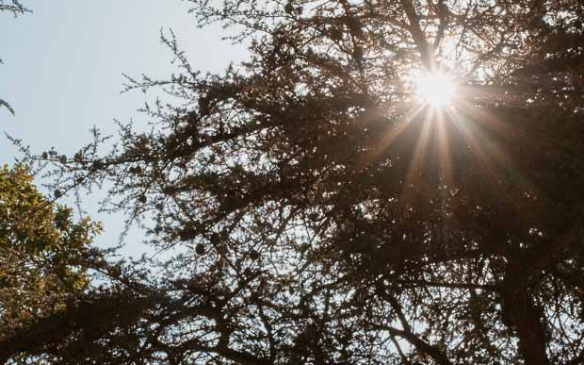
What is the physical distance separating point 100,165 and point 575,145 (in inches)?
132

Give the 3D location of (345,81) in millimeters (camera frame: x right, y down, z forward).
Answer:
(340, -653, 6025)

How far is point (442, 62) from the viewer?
19.4 feet

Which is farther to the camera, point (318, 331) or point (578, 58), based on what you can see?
point (318, 331)

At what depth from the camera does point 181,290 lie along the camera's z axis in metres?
6.81

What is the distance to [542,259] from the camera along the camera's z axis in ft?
17.3

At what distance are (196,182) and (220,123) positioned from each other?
480mm

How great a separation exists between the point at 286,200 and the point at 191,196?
80 cm

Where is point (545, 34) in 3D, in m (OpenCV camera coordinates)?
(1.48, -0.86, 5.53)

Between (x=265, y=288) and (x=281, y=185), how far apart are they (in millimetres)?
960

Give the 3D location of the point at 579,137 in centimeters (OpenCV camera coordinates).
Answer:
(158, -24, 514)

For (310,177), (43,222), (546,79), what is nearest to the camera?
(546,79)

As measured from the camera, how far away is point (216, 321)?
7121 mm

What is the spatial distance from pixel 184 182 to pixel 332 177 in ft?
4.03

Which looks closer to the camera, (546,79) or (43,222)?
(546,79)

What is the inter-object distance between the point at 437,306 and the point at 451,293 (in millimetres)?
273

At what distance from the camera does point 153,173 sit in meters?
6.73

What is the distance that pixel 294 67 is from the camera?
20.4 feet

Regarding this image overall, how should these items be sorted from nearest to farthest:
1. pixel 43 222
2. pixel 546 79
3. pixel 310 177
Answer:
pixel 546 79
pixel 310 177
pixel 43 222

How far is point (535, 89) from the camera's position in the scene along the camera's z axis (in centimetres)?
524

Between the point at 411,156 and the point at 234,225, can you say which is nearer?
the point at 411,156

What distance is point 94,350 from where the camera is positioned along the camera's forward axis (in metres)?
6.48

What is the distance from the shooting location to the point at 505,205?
538 centimetres
